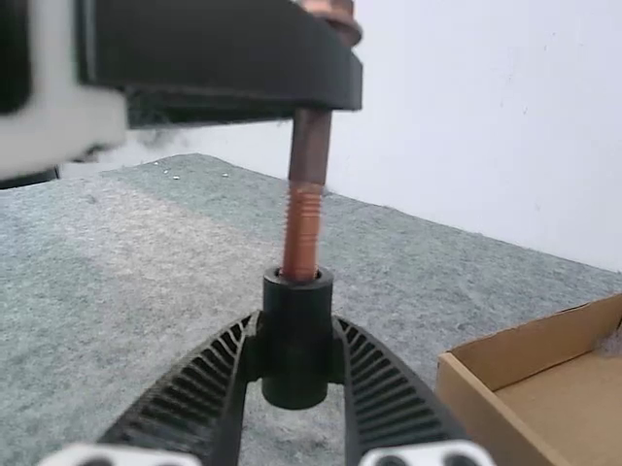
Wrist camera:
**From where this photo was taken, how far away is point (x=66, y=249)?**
around 41.9 cm

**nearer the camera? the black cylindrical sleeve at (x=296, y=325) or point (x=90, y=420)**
the black cylindrical sleeve at (x=296, y=325)

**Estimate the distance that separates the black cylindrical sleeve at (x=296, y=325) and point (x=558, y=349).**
around 24.4 cm

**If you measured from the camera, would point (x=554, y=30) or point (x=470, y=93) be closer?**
point (x=554, y=30)

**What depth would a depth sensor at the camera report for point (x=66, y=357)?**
around 27.7 cm

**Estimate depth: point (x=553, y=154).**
around 42.1 cm

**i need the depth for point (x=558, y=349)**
around 28.6 cm

